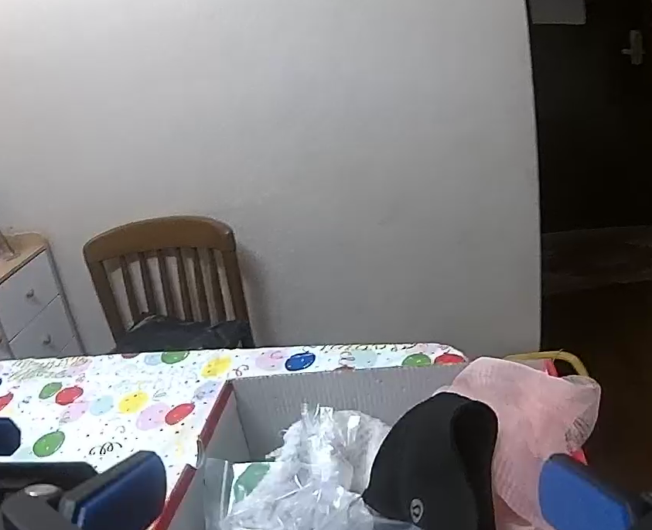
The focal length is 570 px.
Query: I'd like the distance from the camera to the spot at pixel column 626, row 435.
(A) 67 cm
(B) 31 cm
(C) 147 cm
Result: C
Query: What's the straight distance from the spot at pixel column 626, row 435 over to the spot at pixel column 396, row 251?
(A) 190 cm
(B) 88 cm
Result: B
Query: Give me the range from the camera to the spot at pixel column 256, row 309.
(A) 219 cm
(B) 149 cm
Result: B
